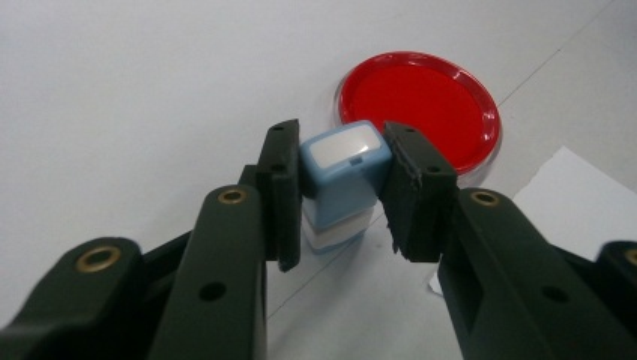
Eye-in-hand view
point (x=621, y=171) camera depth ... 15.8 cm
depth of the small blue-and-white stamp at pixel (x=341, y=180) ... 9.4 cm
point (x=553, y=14)/point (x=51, y=143) farther from lens ... Point (x=553, y=14)
point (x=233, y=218) depth ... 6.8 cm
point (x=113, y=90) depth value ... 16.6 cm
point (x=226, y=168) depth estimate ... 14.7 cm
point (x=401, y=74) observed depth ... 16.6 cm
spatial distance point (x=113, y=90) to point (x=401, y=74) ... 14.8 cm
